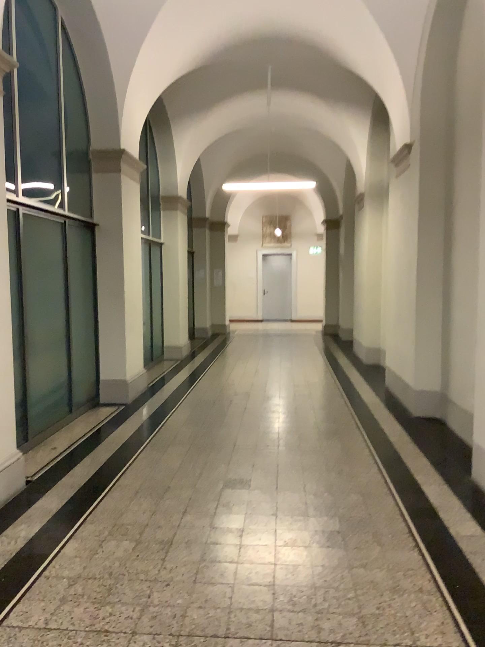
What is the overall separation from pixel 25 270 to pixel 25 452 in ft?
5.11

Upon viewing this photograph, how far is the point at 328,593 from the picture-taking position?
102 inches

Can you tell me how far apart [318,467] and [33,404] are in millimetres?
2545

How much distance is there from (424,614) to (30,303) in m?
3.85

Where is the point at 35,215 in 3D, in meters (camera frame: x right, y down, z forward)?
(-1.88, -0.93, 4.90)

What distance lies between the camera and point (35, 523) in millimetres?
3320

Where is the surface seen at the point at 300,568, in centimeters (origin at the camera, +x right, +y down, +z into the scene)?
(31, 131, 280)

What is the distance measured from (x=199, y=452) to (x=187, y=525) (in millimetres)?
1371

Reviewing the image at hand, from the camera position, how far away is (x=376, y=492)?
373 cm

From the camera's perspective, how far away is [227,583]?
2680 mm

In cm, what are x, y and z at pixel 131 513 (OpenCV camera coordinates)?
(-71, 127, 346)

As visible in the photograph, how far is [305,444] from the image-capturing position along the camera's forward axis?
4809 millimetres

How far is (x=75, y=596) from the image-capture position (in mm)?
2576

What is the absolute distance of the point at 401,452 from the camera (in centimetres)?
448

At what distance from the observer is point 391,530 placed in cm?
319

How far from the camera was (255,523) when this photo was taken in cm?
331

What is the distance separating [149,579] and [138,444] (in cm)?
220
